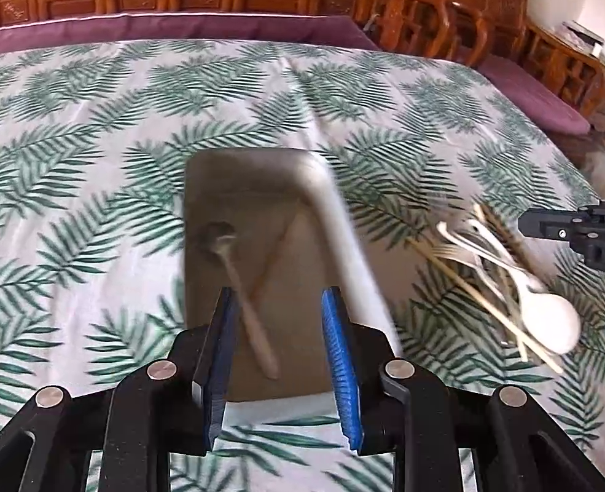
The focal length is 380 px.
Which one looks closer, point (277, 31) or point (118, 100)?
point (118, 100)

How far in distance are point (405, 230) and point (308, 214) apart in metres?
0.098

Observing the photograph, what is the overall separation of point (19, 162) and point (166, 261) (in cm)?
22.0

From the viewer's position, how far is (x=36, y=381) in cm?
19.8

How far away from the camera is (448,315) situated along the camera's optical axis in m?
0.303

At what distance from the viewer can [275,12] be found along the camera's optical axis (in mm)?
1119

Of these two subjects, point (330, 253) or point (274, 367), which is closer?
point (274, 367)

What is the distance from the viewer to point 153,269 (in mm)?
280

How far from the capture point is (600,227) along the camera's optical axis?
7.03 inches

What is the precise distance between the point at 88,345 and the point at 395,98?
1.758ft

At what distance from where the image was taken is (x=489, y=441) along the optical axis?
7.2 cm

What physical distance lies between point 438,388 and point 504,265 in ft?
0.949

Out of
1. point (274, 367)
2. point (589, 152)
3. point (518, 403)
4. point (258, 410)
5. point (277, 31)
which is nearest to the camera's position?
point (518, 403)

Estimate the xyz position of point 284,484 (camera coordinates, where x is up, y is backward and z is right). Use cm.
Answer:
(-14.6, -19.8, -0.9)

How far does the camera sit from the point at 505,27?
4.262 feet

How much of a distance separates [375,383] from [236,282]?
0.207 metres

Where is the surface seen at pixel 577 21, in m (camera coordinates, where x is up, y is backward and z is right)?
(1.167, -1.398, 1.566)

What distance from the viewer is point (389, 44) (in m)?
1.011

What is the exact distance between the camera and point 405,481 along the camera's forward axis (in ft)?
0.193

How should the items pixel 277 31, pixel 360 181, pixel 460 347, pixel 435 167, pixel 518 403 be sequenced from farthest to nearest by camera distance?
1. pixel 277 31
2. pixel 435 167
3. pixel 360 181
4. pixel 460 347
5. pixel 518 403

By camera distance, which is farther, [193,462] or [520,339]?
[520,339]

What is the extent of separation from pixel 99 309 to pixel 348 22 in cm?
123.9

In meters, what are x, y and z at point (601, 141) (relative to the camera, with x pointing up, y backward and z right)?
(0.450, -1.364, 1.474)
